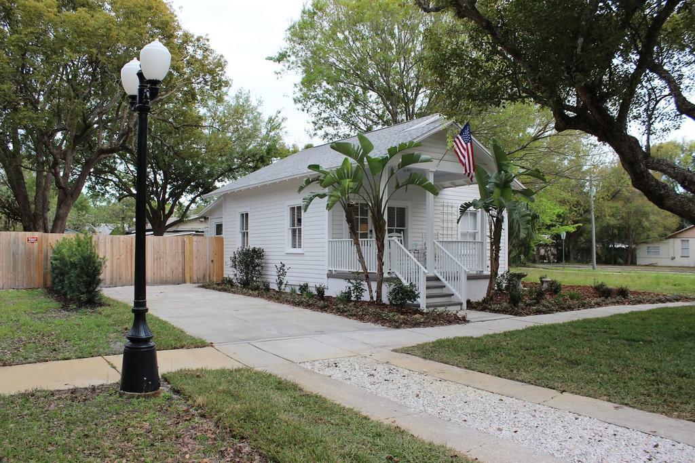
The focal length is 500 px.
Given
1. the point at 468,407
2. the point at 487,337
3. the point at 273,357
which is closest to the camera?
the point at 468,407

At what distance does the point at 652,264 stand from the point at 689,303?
39.5 metres

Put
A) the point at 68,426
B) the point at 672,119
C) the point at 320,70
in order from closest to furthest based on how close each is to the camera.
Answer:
the point at 68,426, the point at 672,119, the point at 320,70

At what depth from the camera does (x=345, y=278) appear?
13336 mm

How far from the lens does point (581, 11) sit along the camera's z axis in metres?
8.48

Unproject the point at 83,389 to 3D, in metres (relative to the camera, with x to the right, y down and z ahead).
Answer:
(-2.79, 1.67, 5.25)

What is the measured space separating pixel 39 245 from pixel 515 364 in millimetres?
15400

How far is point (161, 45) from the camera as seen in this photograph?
548 cm

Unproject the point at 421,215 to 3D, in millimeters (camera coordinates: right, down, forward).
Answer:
(2330, -489, 15562)

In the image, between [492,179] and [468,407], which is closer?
[468,407]

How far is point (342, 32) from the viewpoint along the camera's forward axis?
25047mm

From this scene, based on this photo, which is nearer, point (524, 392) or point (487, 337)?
point (524, 392)

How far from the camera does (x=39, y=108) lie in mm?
17281

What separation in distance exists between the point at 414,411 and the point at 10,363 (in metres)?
5.09

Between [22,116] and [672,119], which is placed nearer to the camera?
[672,119]

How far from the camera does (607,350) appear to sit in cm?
733

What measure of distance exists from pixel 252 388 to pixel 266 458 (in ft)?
5.49

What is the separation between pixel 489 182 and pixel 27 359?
967 centimetres

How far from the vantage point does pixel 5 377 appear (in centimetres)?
567

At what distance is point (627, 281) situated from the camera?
20953 mm

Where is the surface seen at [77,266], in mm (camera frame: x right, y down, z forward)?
(-6287, 820, 11539)

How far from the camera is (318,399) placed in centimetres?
500

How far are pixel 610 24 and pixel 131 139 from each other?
2027cm
